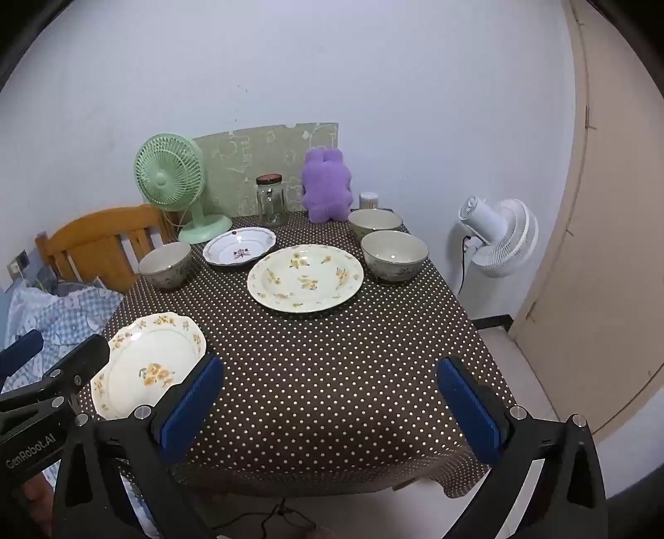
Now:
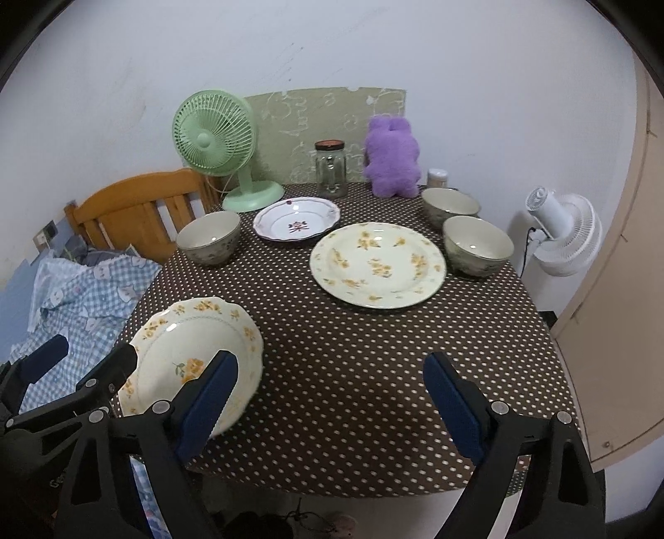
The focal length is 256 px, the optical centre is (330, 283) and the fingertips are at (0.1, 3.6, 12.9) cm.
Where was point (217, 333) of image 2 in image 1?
[172, 342]
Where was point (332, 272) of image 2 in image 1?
[265, 287]
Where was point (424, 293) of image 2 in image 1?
[341, 298]
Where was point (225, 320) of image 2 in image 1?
[178, 330]
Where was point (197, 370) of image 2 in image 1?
[156, 371]
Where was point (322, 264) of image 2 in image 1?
[257, 281]
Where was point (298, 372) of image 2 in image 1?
[236, 368]
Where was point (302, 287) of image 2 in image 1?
[242, 302]
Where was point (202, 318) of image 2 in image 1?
[160, 330]
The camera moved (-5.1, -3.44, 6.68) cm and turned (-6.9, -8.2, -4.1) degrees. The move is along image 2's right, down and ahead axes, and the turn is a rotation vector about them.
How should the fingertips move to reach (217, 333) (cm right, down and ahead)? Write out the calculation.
Match in image 1: (172, 342)
Lens distortion: too large to triangulate
Depth ≈ 31.4 cm
Right of the camera ≈ -15.0 cm
Down from the camera ≈ 6.7 cm
Offset = (right, down, depth) - fingertips = (-15.0, 6.7, 31.4) - (0.1, 3.6, 12.9) = (-15.1, 3.1, 18.5) cm
Between the fingers? no
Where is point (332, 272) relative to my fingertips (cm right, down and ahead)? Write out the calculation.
Match in image 1: (265, 287)
Lens distortion: too large to triangulate
Depth ≈ 37.4 cm
Right of the camera = (x - centre x) * depth / focal length = (332 - 330) * 37.4 / 256 = 0.3 cm
Down from the camera = (y - centre y) * depth / focal length = (272 - 283) * 37.4 / 256 = -1.6 cm
Offset = (right, down, depth) - fingertips = (0.3, -1.6, 37.4) - (0.1, 3.6, 12.9) = (0.2, -5.2, 24.5) cm
Between the fingers? no
